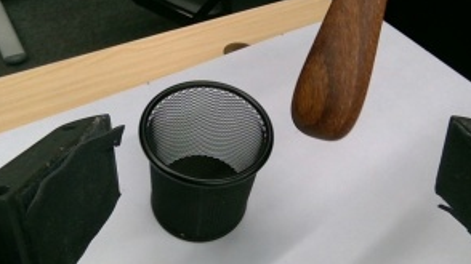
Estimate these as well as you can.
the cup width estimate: 77 millimetres
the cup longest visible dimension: 126 millimetres
